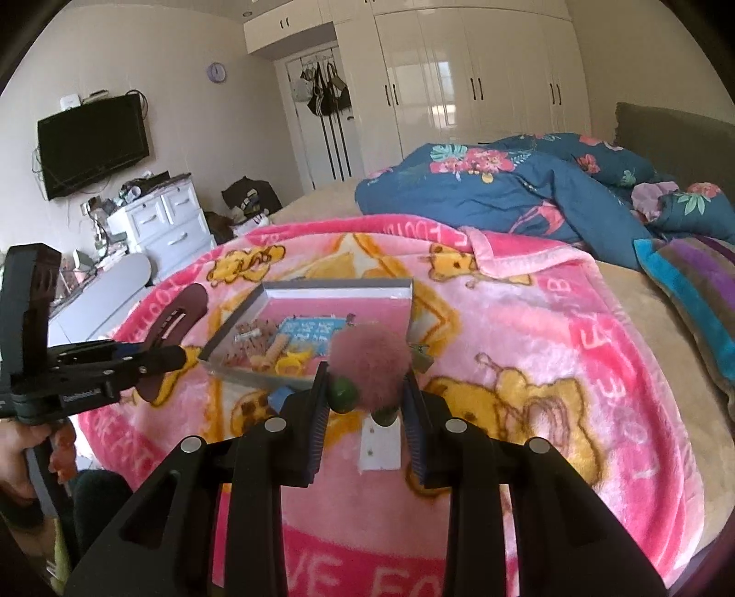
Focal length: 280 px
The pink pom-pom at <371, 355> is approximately 33 mm in width.
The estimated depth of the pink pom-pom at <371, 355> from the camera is 106 mm.
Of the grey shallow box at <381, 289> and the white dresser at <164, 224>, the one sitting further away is the white dresser.
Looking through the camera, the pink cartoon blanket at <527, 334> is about 349 mm away.
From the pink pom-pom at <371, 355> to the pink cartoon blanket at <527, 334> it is 333 mm.
